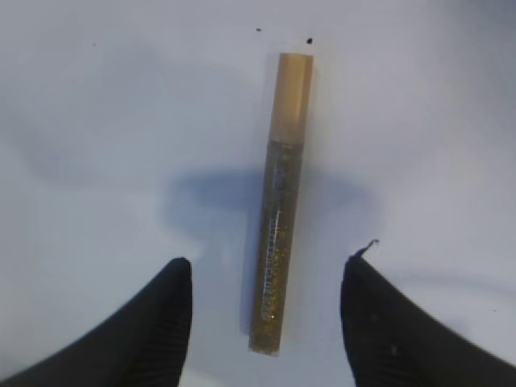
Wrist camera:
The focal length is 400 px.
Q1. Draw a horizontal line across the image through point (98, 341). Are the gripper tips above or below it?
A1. above

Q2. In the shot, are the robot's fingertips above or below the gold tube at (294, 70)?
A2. below

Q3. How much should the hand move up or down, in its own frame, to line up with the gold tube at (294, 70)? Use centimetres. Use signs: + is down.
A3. -5.9

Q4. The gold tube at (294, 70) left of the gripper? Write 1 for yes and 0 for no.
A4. 0

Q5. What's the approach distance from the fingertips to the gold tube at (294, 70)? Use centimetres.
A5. 4.4

